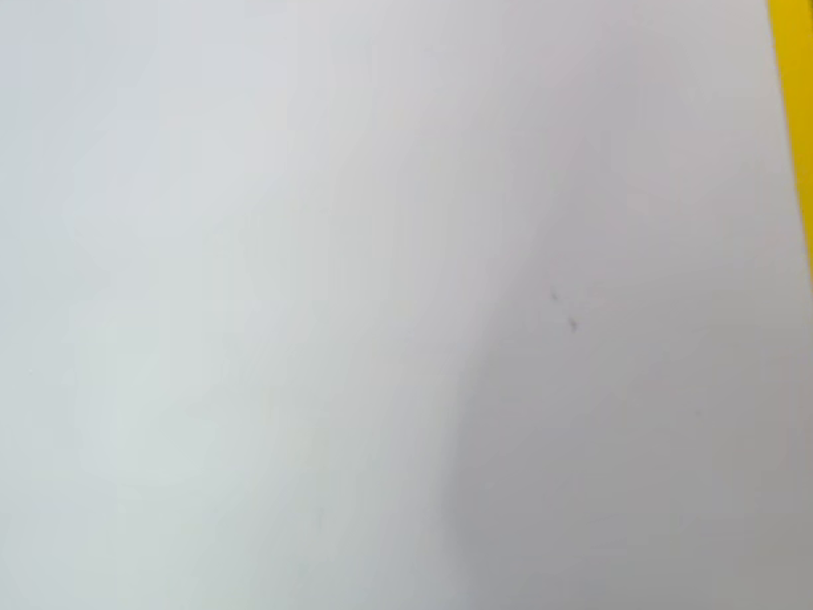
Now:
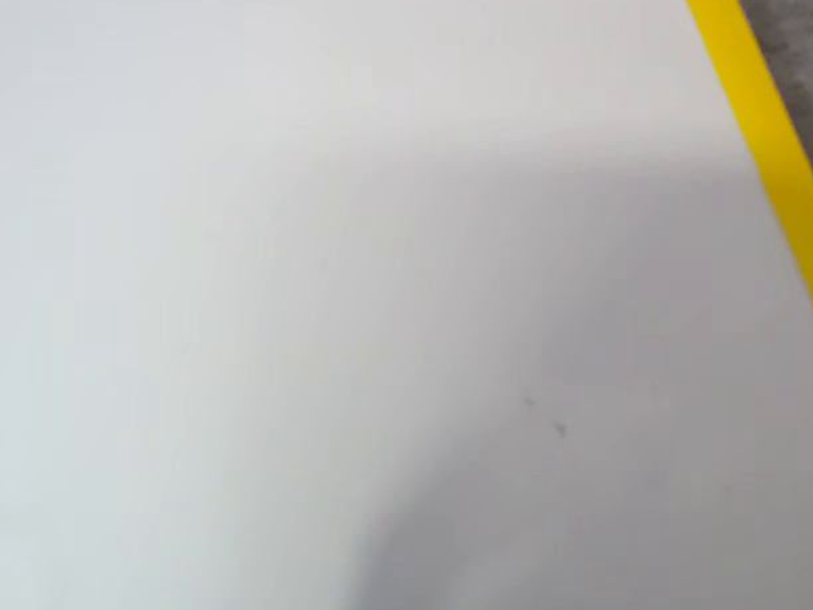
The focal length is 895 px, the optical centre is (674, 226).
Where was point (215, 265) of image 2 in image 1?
out of view
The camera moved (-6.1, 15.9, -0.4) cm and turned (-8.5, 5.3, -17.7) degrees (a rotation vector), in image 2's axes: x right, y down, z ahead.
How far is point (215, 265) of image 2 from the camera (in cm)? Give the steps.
Match in image 1: out of view, so can't triangulate
Depth ≈ 12.0 cm
